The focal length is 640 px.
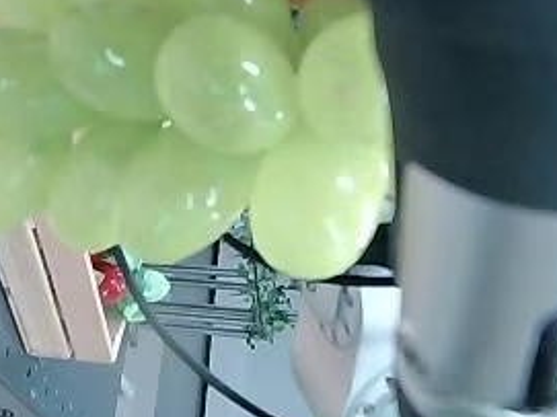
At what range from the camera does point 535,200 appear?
0.069m

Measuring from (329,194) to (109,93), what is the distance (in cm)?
4.3

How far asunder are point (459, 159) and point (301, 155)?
4.1cm

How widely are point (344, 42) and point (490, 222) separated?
3.9 centimetres

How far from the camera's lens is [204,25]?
0.331ft

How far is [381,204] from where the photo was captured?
0.115 meters

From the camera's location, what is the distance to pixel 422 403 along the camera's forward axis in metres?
0.098

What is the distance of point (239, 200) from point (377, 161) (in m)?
0.024

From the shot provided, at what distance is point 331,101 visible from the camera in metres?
0.102

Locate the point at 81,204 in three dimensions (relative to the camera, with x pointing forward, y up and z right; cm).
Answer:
(12.0, 0.1, -3.8)

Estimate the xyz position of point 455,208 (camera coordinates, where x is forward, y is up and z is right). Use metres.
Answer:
(0.073, 0.000, 0.018)

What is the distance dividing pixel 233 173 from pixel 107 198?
25 mm

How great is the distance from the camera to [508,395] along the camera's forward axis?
90mm

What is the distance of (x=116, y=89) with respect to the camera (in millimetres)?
111

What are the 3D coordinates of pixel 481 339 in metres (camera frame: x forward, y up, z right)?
(0.084, -0.015, 0.024)

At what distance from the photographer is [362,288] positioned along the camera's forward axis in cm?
23.5

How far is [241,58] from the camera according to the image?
100 mm
